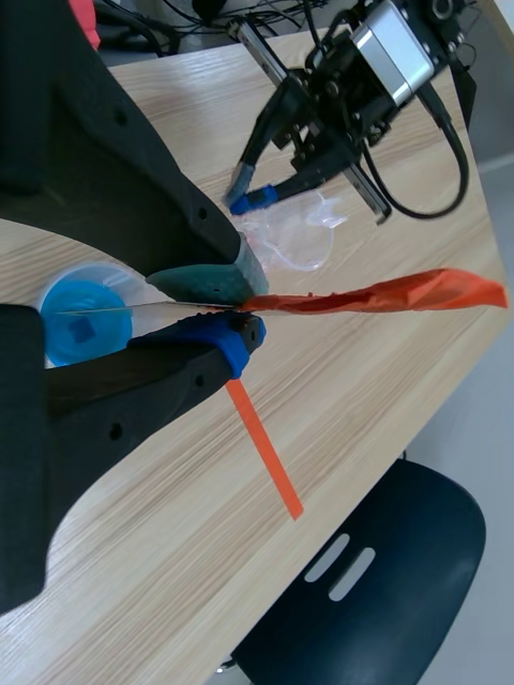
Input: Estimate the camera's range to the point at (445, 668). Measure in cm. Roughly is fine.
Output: 90 cm
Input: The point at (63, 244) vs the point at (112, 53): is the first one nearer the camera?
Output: yes
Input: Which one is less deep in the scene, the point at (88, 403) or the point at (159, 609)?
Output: the point at (88, 403)
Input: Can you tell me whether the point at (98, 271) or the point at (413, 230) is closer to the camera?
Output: the point at (98, 271)
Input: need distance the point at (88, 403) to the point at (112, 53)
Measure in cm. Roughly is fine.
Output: 73 cm
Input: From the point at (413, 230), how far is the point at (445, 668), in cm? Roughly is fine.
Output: 93 cm
